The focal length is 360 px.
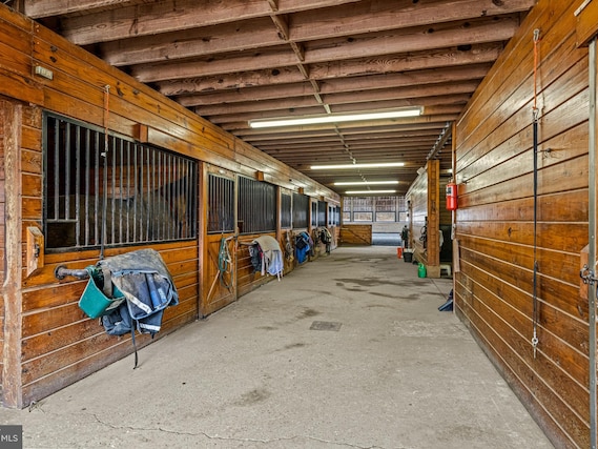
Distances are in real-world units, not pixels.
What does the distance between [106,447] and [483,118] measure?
3.81 metres

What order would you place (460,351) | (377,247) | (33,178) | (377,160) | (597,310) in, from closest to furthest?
(597,310) → (33,178) → (460,351) → (377,160) → (377,247)

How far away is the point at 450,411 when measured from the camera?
2.26m

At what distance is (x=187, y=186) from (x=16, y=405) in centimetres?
266

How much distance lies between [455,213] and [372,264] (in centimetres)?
561

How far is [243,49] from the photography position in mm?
2996

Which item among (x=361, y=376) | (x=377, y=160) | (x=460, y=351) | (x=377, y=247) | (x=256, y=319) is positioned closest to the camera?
(x=361, y=376)

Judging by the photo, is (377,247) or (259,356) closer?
(259,356)

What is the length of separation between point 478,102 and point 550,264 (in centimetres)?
217

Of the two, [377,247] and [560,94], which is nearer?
[560,94]

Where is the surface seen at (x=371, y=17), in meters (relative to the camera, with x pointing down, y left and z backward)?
(-1.49, -0.52, -2.61)

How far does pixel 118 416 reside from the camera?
7.04ft

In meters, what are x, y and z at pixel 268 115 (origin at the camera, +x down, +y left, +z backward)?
(-1.43, 0.40, -4.67)

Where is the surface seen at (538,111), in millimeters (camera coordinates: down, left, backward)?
(-668, -1421, -2184)

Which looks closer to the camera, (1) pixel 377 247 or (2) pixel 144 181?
(2) pixel 144 181

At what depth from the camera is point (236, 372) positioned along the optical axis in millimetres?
2811

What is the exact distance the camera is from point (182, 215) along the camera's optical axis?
165 inches

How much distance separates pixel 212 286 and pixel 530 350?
3.51 metres

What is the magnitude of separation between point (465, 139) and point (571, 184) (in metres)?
2.58

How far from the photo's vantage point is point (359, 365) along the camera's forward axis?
9.76 feet

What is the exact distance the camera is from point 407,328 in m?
4.02

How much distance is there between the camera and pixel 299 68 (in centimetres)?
336

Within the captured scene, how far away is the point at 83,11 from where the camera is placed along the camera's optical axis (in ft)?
8.37
